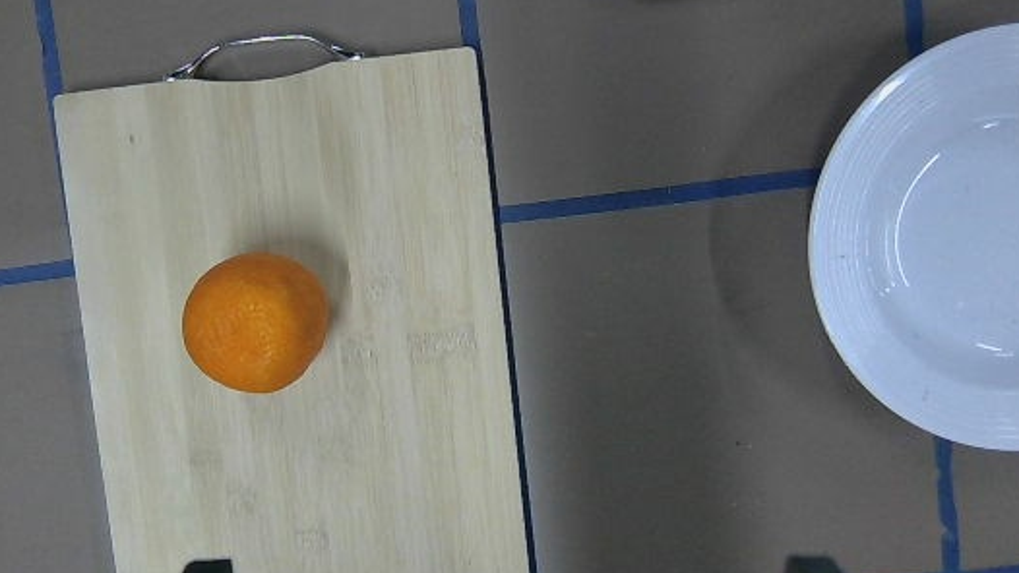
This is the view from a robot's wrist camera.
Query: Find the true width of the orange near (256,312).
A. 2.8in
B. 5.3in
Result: A
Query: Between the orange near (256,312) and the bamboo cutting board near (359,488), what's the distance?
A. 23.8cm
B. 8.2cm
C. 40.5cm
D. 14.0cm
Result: D
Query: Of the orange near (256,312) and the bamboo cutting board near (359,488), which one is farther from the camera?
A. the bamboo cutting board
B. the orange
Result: A
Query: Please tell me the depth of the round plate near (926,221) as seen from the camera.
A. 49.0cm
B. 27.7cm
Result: A
